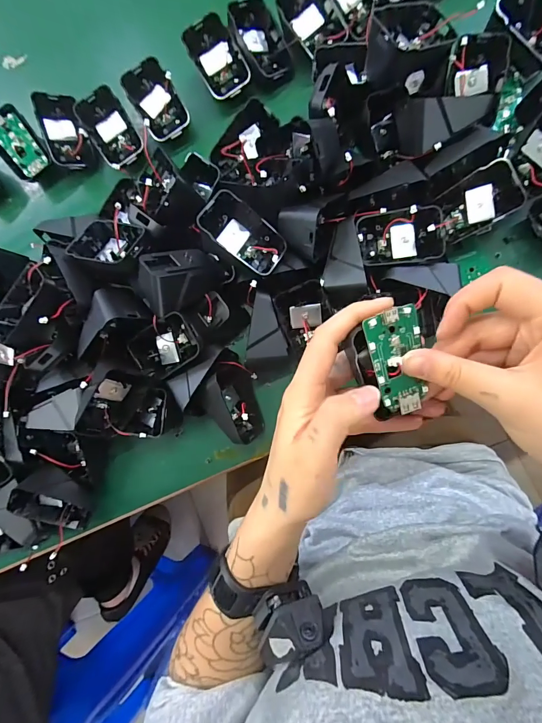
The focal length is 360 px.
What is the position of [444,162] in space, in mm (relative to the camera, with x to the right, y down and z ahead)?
(143, -164, 297)

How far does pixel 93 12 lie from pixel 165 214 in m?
0.556

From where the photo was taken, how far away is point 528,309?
0.179 meters

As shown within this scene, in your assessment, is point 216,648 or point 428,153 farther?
point 428,153

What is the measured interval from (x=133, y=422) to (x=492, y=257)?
0.361m

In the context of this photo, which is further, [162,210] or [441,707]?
[162,210]

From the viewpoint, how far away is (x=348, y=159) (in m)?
0.282

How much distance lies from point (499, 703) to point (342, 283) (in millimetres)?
269

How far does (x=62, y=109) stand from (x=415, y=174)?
36.3 centimetres

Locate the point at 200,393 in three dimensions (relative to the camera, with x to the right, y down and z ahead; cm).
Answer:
(-6.1, 2.8, 31.1)

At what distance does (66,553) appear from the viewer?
540 mm

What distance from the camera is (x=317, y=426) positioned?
0.192 meters

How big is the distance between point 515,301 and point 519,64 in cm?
30.0

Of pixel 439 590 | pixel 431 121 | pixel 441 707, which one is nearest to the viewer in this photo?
pixel 441 707

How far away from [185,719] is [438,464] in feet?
1.018

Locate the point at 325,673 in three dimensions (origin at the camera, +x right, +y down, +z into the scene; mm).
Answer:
(31, 177, 201)

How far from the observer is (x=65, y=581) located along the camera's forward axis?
1.765 ft

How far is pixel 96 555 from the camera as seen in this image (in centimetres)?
73.9

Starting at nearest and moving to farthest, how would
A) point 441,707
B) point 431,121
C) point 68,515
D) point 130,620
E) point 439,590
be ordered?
1. point 441,707
2. point 439,590
3. point 431,121
4. point 68,515
5. point 130,620

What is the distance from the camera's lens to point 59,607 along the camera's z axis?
1.723 ft

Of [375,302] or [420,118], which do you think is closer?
[375,302]

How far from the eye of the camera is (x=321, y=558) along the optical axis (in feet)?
1.056

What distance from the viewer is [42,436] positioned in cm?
34.4
